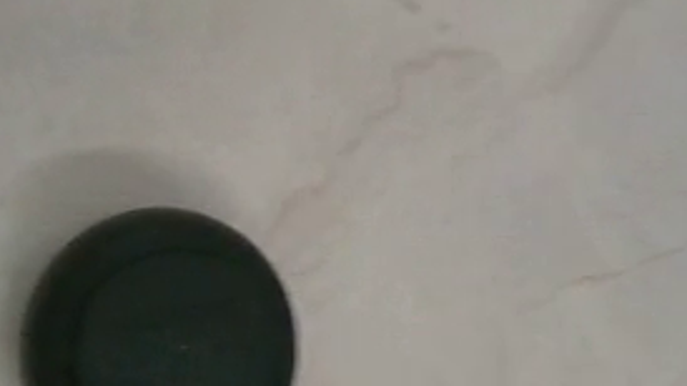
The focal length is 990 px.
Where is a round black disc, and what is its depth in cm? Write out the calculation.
Pixel: (159, 329)
Endpoints: (23, 349), (294, 349)
Span in the image = 294 - 23 = 271 px
Real span ≈ 4.7 cm
Depth = focal length × real span / span in the image = 990 × 4.7 / 271 = 17.2 cm
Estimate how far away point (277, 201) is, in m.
0.197
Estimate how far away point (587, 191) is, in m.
0.227
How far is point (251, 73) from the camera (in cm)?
19.6
